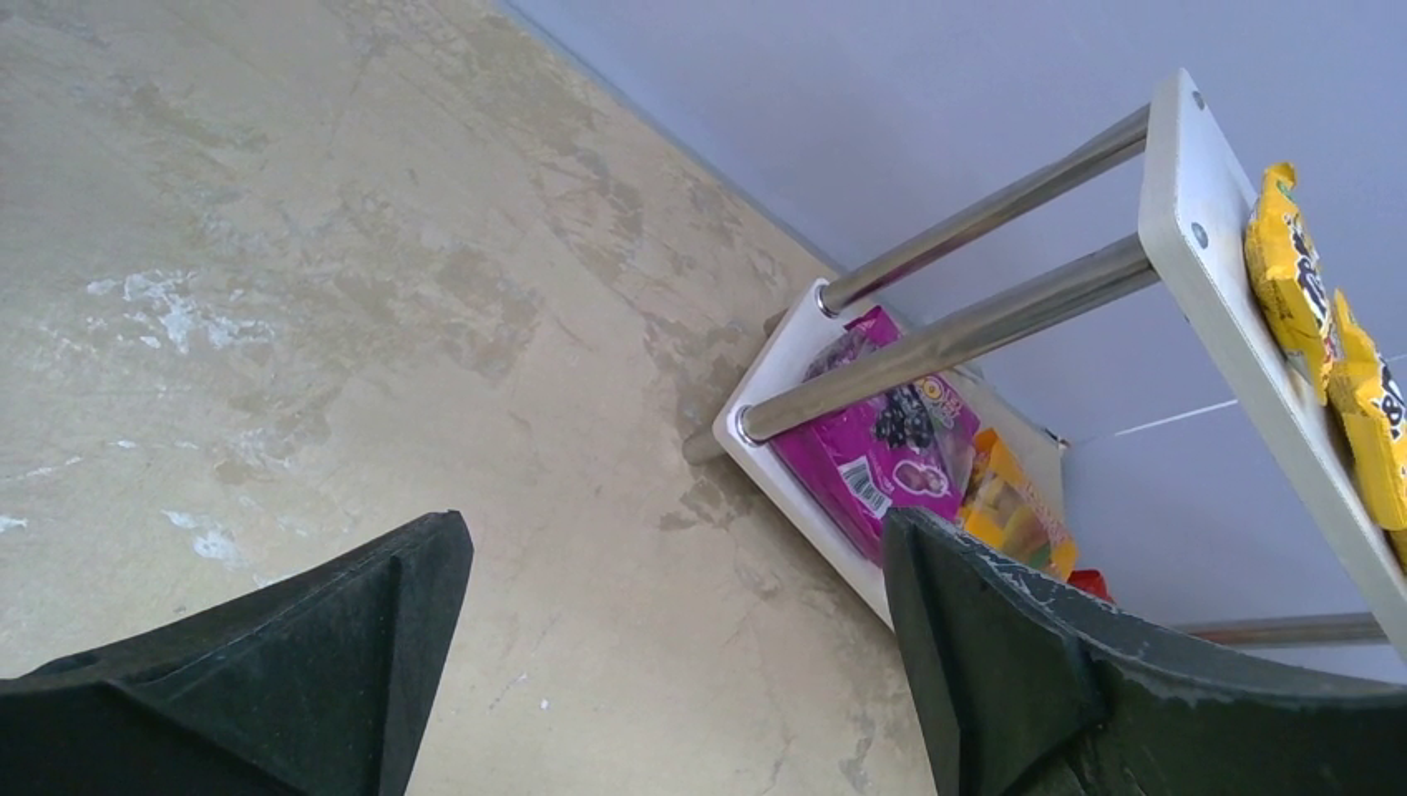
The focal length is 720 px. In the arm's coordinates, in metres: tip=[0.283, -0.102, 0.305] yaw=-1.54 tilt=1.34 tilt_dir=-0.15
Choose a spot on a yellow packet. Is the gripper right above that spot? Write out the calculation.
Yellow packet: pixel (1281, 257)
Where the gripper would land: (332, 651)
Offset right in the picture ≈ 0.278 m
Offset up in the picture ≈ 0.158 m
Picture right, in the arm's axes = (cos(yaw), sin(yaw)) = (cos(-1.54), sin(-1.54)) = (0.031, -1.000)
Picture up, in the arm's axes = (-sin(yaw), cos(yaw)) = (1.000, 0.031)
Move = offset right × picture right + offset up × picture up = 0.278 × (0.031, -1.000) + 0.158 × (1.000, 0.031) = (0.167, -0.273) m
Target = tip + move = (0.283, -0.102) + (0.167, -0.273) = (0.450, -0.375) m
Distance to move = √(0.167² + (-0.273)²) = 0.320 m
Lined up (within 0.02 m)? 0.320 ≥ 0.02, so no
